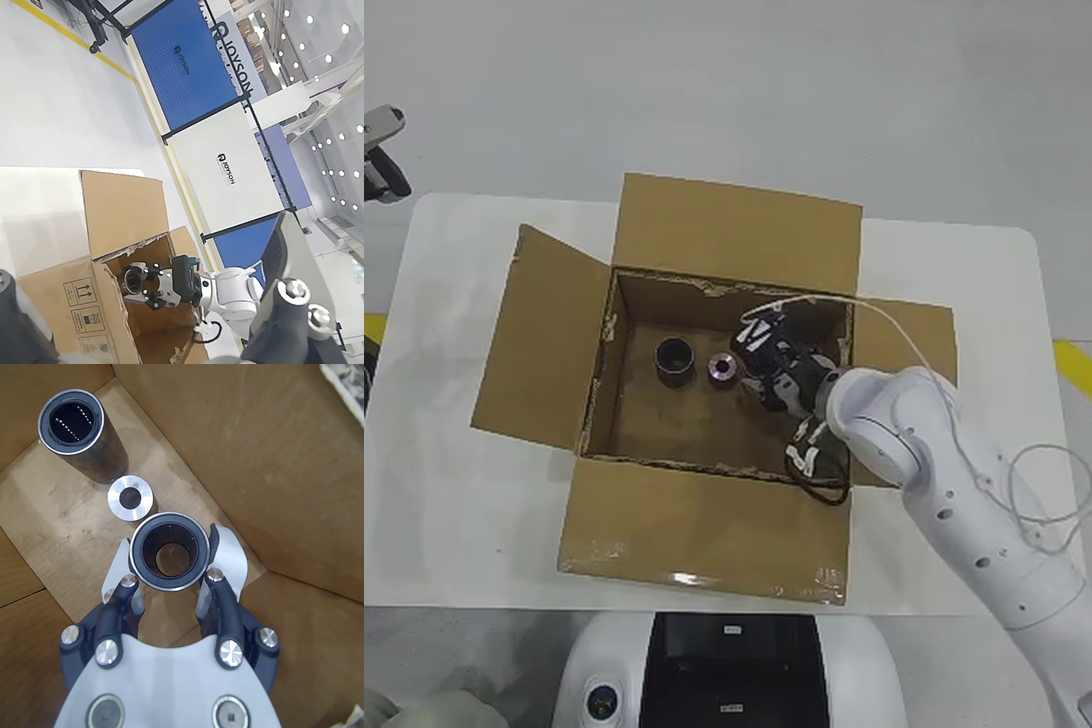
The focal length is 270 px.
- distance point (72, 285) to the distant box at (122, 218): 12cm
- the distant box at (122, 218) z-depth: 41cm
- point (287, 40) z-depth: 636cm
